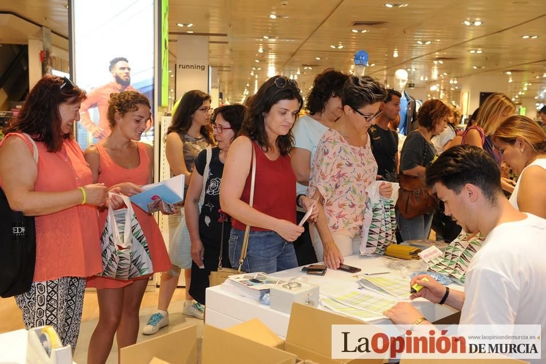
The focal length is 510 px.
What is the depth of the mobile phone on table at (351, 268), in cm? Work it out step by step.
Opposite edges: (339, 266), (360, 271)
Physical size ≈ 10.1 cm
Size in the image = √((360 − 339)² + (271 − 266)²) = 22 px
Distance = focal length × physical size / size in the image = 510 × 10.1 / 22 = 234.1 cm
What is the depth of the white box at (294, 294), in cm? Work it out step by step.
Opposite edges: (269, 297), (319, 297)
Physical size ≈ 17.3 cm
Size in the image = 319 − 269 = 50 px
Distance = focal length × physical size / size in the image = 510 × 17.3 / 50 = 176.5 cm
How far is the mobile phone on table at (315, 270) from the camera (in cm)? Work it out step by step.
Opposite edges: (301, 268), (326, 270)
Physical size ≈ 11.2 cm
Size in the image = √((326 − 301)² + (270 − 268)²) = 25 px
Distance = focal length × physical size / size in the image = 510 × 11.2 / 25 = 228.5 cm
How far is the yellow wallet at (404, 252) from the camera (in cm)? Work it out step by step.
Opposite edges: (384, 250), (419, 256)
Physical size ≈ 18.1 cm
Size in the image = √((419 − 384)² + (256 − 250)²) = 36 px
Distance = focal length × physical size / size in the image = 510 × 18.1 / 36 = 256.4 cm
